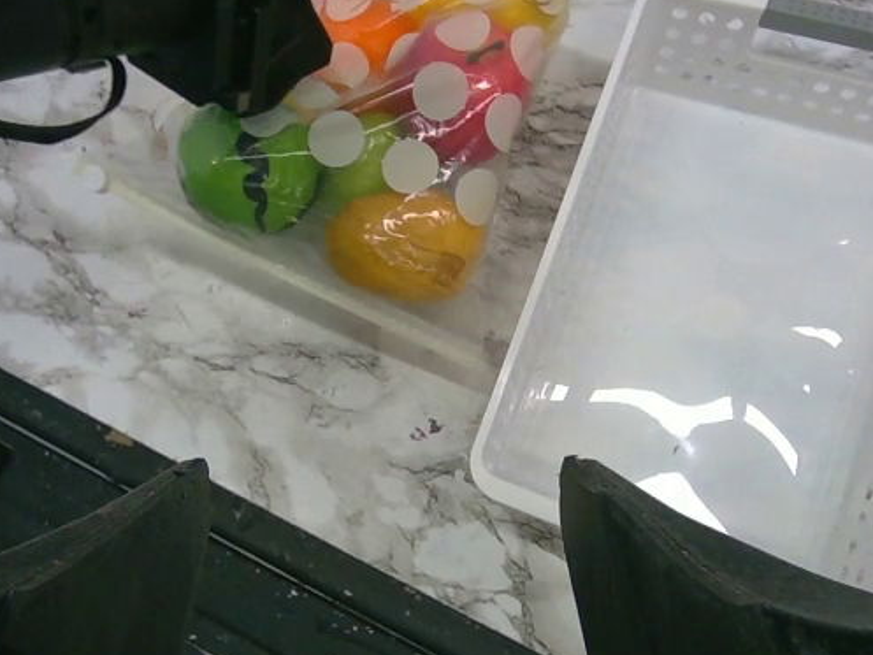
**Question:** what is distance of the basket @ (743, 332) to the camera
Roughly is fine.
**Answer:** 41 cm

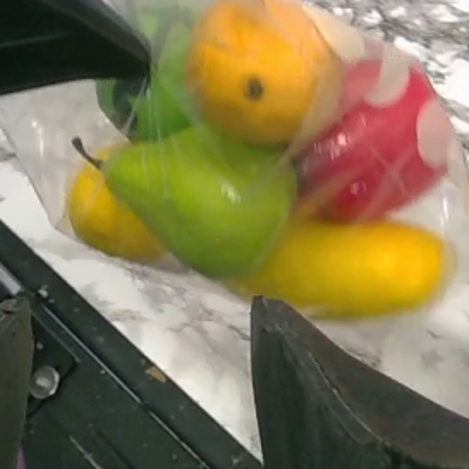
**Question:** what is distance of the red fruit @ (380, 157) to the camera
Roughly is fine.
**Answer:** 26 cm

